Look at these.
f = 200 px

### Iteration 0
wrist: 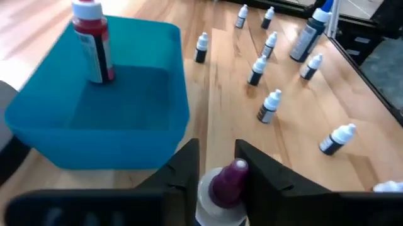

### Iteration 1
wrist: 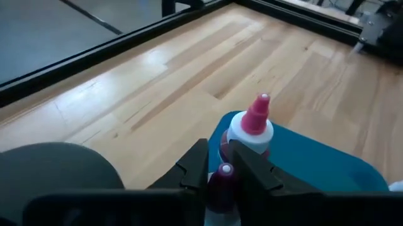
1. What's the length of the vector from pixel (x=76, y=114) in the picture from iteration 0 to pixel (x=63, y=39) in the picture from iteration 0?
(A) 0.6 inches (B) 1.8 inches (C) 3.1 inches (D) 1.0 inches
C
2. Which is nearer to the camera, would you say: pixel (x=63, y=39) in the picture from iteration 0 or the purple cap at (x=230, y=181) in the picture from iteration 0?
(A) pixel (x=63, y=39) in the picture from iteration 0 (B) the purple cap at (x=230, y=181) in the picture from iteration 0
B
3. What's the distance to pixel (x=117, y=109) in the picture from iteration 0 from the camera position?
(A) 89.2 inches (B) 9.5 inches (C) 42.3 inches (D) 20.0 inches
B
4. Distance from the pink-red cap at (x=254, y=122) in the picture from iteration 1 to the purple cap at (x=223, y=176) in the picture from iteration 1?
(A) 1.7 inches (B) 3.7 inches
A
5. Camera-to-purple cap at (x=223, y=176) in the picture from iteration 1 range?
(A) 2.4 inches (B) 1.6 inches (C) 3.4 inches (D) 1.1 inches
C
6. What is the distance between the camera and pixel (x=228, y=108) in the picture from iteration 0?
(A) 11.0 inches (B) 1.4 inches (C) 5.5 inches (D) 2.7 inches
A
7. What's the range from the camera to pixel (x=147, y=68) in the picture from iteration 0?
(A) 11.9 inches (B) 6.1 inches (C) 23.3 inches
A
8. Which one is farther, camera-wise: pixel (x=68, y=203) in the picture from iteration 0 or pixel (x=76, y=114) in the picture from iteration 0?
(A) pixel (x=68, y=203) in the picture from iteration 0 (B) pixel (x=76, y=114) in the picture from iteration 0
B
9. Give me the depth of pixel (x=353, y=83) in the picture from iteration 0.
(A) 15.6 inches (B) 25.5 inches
A
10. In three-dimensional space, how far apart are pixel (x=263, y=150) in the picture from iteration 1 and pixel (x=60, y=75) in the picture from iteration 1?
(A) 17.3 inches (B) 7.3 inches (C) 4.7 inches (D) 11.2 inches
D
